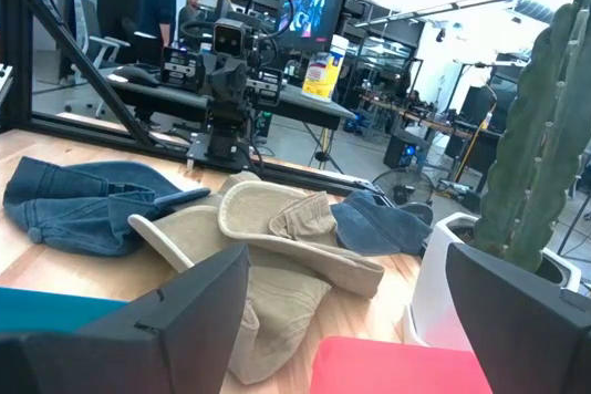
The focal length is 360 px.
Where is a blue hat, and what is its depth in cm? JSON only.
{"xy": [70, 204], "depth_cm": 40.6}
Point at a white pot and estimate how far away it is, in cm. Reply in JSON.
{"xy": [432, 321], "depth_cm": 35.7}
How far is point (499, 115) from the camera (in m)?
4.753
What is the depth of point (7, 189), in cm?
41.7
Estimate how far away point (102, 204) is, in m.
0.404
